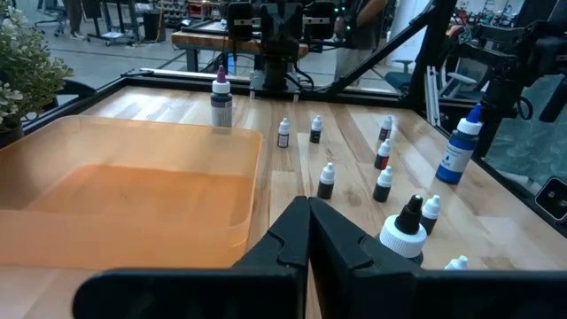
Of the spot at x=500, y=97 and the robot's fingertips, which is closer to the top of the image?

the spot at x=500, y=97

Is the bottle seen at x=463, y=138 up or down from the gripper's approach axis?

down

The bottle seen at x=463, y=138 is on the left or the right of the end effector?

right

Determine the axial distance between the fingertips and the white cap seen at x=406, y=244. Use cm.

5

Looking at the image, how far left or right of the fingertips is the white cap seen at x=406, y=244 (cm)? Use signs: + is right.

+6

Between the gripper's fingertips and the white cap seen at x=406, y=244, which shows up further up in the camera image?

the gripper's fingertips

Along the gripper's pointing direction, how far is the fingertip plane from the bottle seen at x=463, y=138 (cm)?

30

